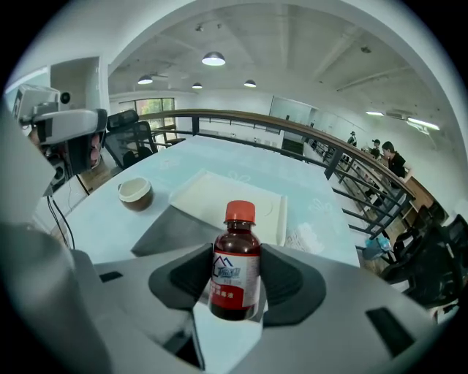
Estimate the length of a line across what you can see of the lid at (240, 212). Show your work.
Actual size ≈ 1.8 cm
Edge pixels: (240, 219), (241, 200)
Size in the image = √((241 - 240)² + (219 - 200)²) = 19 px
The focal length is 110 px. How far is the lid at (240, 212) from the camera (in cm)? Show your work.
Distance from the camera = focal length × actual size / size in the image = 110 × 1.8 / 19 = 10.4 cm
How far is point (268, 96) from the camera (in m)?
4.697
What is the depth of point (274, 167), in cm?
56.9
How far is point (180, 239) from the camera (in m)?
0.195
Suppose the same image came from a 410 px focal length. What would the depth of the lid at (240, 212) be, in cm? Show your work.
Distance from the camera = focal length × actual size / size in the image = 410 × 1.8 / 19 = 38.8 cm
